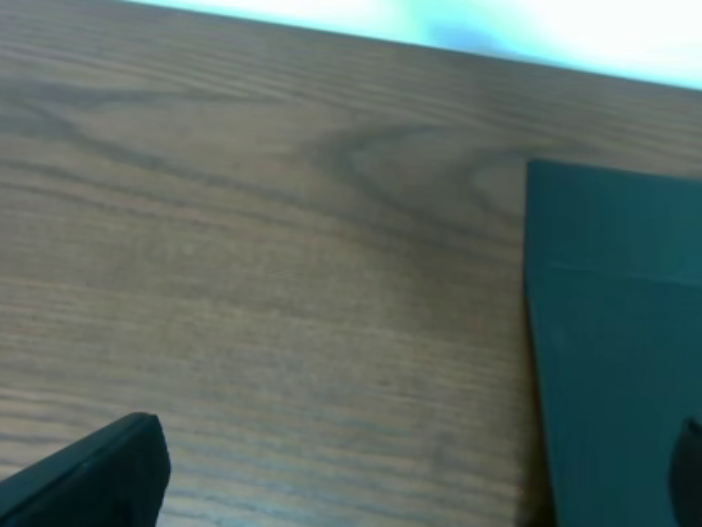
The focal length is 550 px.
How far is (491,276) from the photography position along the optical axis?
34.7 cm

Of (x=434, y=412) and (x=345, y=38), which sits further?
(x=345, y=38)

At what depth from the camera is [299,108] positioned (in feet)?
1.272

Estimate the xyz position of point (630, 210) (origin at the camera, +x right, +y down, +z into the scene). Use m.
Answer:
(0.194, -0.037, 0.360)

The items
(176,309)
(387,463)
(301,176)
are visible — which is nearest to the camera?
(387,463)

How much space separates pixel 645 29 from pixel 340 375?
1.054 feet

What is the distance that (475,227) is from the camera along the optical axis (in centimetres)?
35.8

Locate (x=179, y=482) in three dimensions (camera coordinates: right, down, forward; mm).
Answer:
(-92, 119, 314)

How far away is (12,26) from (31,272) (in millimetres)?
189

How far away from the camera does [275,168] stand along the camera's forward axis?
14.69 inches

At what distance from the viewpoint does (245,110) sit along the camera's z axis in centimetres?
38.7

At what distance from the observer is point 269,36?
40.7cm

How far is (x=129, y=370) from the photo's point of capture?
33.3cm

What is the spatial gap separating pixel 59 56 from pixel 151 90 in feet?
0.230

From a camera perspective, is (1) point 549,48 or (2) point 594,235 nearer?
(2) point 594,235

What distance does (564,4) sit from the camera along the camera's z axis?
0.361 m

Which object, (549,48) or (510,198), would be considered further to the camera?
(549,48)

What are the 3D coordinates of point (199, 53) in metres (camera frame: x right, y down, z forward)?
(-0.107, -0.151, 0.403)

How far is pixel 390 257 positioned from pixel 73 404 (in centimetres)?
20.0

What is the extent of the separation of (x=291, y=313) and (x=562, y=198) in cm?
19.8

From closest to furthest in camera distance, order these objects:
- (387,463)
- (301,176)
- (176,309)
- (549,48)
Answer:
(387,463) < (176,309) < (301,176) < (549,48)

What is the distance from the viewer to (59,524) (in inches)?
2.93

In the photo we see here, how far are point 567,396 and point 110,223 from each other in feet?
0.961
